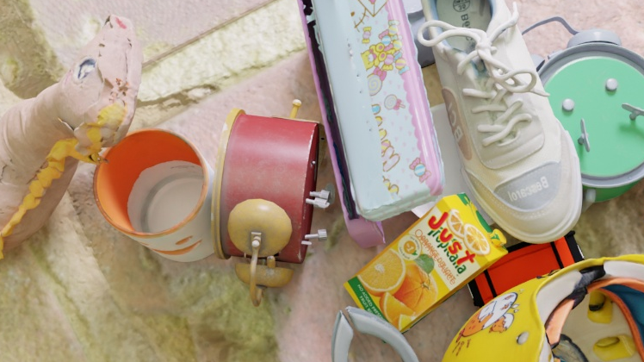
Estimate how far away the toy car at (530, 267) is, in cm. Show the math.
Edges: (468, 287), (575, 239)
Actual size ≈ 9.6 cm
Size in pixels = √((575 - 468)² + (287 - 239)²) = 117 px
Focal length ≈ 790 px
Depth = focal length × actual size / size in pixels = 790 × 9.6 / 117 = 64.8 cm
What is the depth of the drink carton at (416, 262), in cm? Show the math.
Edges: (361, 308), (476, 208)
Actual size ≈ 11.9 cm
Size in pixels = √((476 - 361)² + (308 - 208)²) = 152 px
Depth = focal length × actual size / size in pixels = 790 × 11.9 / 152 = 61.8 cm
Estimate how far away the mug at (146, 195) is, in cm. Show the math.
Edges: (161, 129), (161, 256)
Actual size ≈ 10.0 cm
Size in pixels = 256 - 129 = 127 px
Depth = focal length × actual size / size in pixels = 790 × 10.0 / 127 = 62.2 cm
